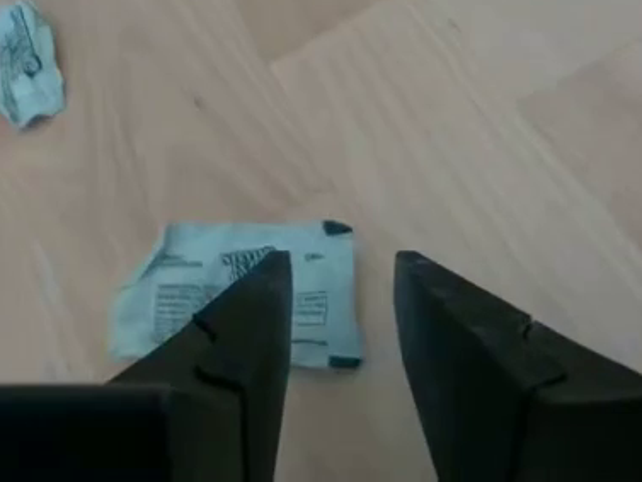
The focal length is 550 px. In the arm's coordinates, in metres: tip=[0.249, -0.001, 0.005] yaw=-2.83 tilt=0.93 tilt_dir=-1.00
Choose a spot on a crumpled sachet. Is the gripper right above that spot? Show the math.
Crumpled sachet: pixel (22, 62)
Going straight down, the gripper lands at: (353, 291)
Error right in the picture ≈ -0.110 m
Error up in the picture ≈ 0.091 m
Picture right, in the arm's axes = (cos(yaw), sin(yaw)) = (cos(-2.83), sin(-2.83)) = (-0.952, -0.307)
Picture up, in the arm's axes = (-sin(yaw), cos(yaw)) = (0.307, -0.952)
Move = error right · picture right + error up · picture up = -0.110 · (-0.952, -0.307) + 0.091 · (0.307, -0.952) = (0.133, -0.053) m
New position = tip + move = (0.249, -0.001) + (0.133, -0.053) = (0.382, -0.054) m
Length of the move = √(0.133² + (-0.053)²) = 0.143 m
Lined up (within 0.02 m)? 0.143 ≥ 0.02, so no
